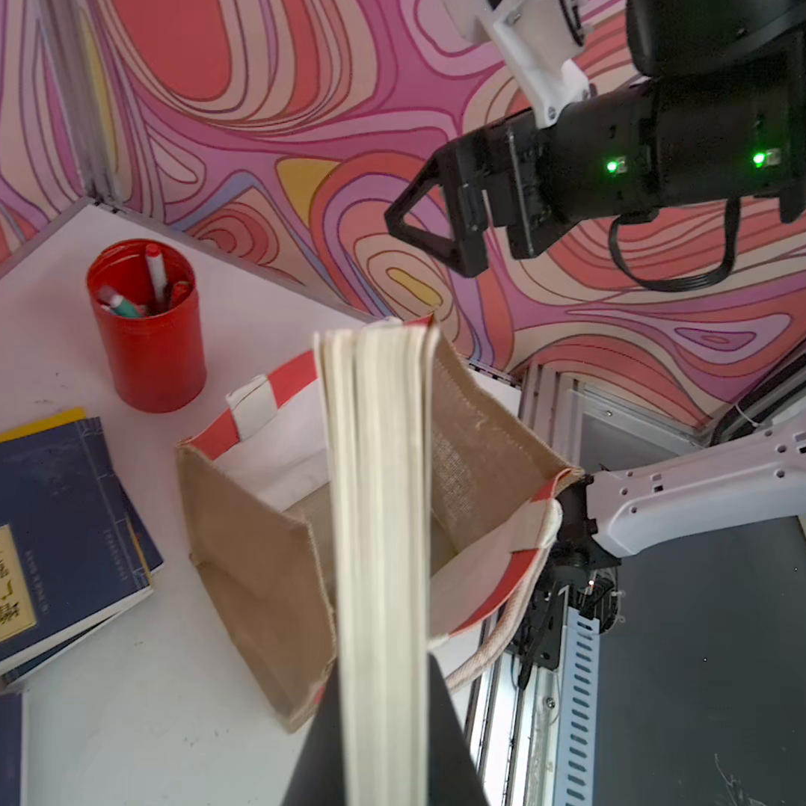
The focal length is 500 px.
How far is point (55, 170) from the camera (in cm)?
72.3
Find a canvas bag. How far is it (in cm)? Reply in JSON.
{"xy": [256, 462], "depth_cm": 40.4}
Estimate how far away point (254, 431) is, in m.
0.379
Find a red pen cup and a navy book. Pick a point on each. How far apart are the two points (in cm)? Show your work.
Red pen cup: at (151, 347), depth: about 51.9 cm
Navy book: at (51, 555), depth: about 44.2 cm
Offset in the image plane: about 18.8 cm
Depth offset = 51.9 - 44.2 = 7.7 cm
Total distance = sqrt(offset in the image plane^2 + depth offset^2) = sqrt(18.8^2 + 7.7^2) = 20.3 cm
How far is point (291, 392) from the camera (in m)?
0.401
